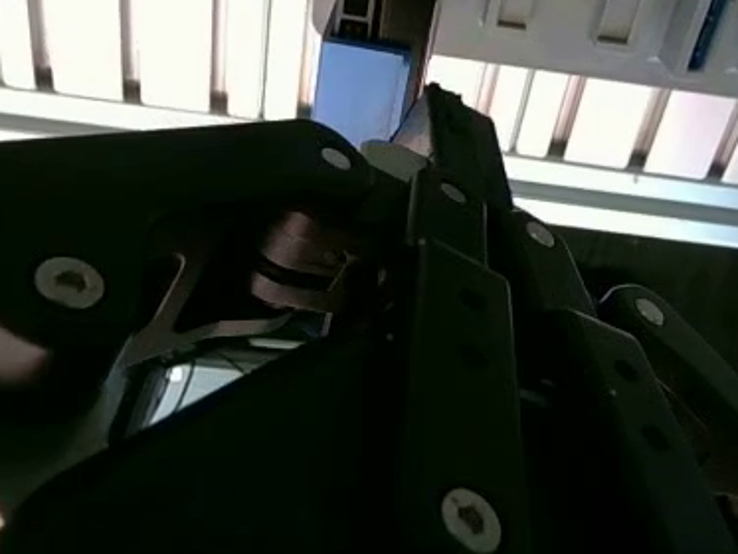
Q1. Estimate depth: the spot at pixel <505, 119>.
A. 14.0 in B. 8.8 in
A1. A. 14.0 in

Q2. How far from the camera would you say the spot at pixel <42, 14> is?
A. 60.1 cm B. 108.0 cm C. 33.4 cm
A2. C. 33.4 cm

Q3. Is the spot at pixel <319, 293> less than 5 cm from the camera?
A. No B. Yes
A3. A. No

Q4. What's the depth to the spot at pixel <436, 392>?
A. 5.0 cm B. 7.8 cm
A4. B. 7.8 cm

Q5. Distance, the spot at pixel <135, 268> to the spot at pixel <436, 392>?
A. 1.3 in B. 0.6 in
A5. A. 1.3 in

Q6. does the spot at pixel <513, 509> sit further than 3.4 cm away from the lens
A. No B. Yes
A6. B. Yes

